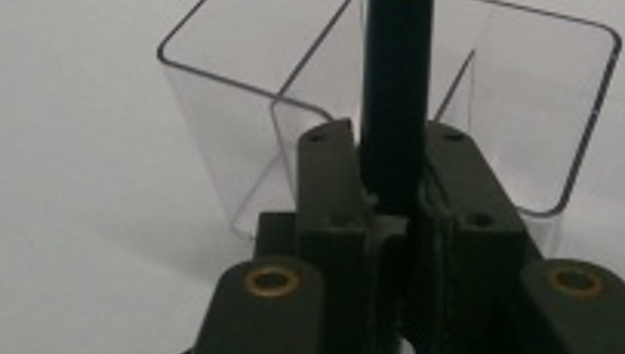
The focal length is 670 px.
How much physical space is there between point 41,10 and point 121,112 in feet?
0.370

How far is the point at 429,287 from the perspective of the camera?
82 mm

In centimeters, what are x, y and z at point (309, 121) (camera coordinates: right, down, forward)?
(-0.1, -1.6, 18.9)

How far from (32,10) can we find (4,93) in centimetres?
7.0

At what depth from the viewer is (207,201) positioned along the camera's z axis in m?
0.298

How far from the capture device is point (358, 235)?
0.253 feet

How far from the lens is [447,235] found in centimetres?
7.8

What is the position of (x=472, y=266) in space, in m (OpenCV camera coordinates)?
(0.018, 0.010, 0.077)

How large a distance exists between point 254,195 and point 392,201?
162 millimetres

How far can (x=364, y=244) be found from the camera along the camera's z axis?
77 mm

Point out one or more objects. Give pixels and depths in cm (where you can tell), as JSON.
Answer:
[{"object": "slim brush", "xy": [401, 10], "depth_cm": 8.0}, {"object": "clear divided organizer", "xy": [521, 115]}]

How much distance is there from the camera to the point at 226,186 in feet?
0.839

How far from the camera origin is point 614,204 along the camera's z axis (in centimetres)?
27.1

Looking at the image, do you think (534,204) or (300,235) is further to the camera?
(534,204)

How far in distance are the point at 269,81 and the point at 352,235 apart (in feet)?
0.631

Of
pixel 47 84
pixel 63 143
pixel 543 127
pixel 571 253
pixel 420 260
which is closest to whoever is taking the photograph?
pixel 420 260

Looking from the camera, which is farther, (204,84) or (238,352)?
(204,84)

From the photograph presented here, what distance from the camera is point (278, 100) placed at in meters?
0.188
